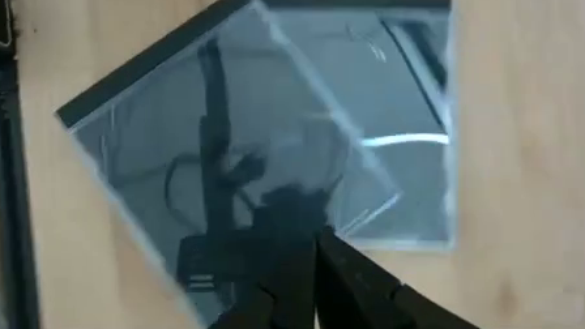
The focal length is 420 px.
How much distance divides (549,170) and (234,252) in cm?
18.7

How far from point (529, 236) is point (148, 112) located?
0.23 meters

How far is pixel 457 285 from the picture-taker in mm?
242

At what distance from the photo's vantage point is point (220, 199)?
237 mm

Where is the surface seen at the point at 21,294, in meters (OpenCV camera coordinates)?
(-0.152, 0.073, 0.227)

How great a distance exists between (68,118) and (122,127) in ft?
0.10

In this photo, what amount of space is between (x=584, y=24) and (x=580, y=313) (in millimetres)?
170

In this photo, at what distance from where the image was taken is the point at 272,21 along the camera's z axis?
25.0 centimetres

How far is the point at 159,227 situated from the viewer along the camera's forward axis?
23.5 centimetres

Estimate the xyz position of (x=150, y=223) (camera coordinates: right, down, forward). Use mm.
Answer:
(-80, 34, 235)

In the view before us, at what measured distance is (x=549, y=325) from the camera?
24.2cm

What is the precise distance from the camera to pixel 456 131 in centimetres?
25.0

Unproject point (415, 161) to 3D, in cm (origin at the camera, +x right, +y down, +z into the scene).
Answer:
(7.0, -0.2, 24.6)

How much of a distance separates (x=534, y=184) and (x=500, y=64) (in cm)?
7.3

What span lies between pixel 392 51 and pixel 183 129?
0.424 ft

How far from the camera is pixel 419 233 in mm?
243

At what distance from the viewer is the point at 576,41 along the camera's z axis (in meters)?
0.26

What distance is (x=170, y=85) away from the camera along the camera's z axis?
0.24 meters
